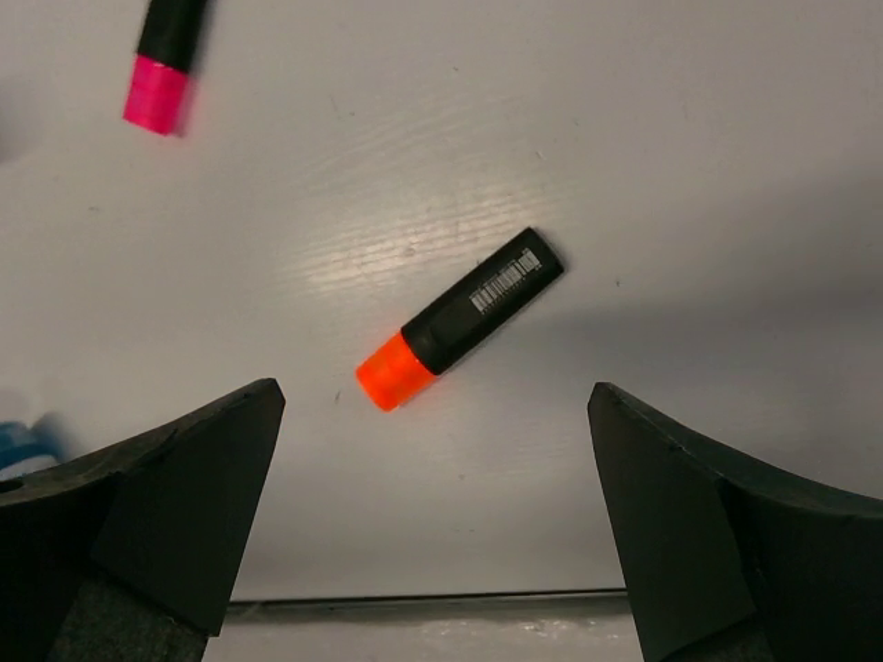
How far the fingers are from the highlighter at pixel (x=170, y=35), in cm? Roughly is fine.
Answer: 22cm.
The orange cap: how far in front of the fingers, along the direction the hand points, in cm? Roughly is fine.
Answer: 6cm.
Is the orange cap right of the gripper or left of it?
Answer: Left.
